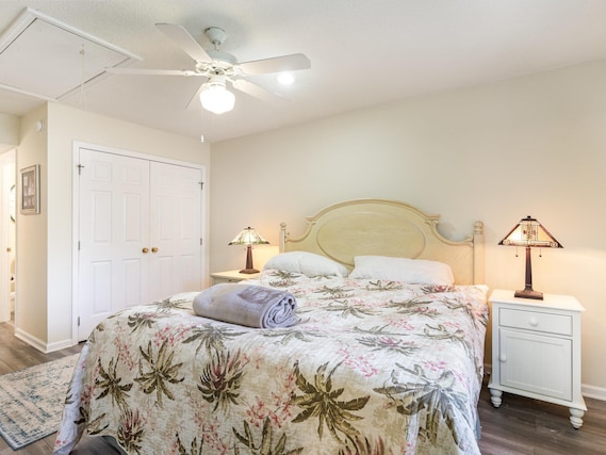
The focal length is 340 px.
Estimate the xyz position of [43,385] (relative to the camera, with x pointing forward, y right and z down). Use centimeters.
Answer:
(252, -195, 118)

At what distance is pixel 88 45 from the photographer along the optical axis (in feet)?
7.05

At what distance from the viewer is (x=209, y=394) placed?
4.36ft

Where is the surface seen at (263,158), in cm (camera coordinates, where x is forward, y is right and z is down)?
(413, -49, -85)

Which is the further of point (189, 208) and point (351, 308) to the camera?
point (189, 208)

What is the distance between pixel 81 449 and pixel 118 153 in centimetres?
289

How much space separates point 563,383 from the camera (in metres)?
2.04

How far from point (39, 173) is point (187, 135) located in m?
1.66

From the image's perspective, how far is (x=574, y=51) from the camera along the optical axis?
2.28 m

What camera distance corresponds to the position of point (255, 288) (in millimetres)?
1750

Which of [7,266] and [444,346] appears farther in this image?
[7,266]

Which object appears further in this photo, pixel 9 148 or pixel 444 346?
pixel 9 148

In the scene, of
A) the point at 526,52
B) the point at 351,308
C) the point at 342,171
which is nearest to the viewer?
the point at 351,308

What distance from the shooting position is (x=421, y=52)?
228 centimetres

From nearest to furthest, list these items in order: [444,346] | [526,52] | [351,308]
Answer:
[444,346], [351,308], [526,52]

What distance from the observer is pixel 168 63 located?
2.41m

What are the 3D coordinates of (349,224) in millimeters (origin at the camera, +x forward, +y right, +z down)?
(3300, 459, -32)

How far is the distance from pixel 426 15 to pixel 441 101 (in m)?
1.20

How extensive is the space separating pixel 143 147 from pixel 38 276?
67.5 inches

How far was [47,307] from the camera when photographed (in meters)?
3.17

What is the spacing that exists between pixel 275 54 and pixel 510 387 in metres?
2.70

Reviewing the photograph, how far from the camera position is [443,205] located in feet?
9.66

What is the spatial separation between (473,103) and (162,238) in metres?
3.62
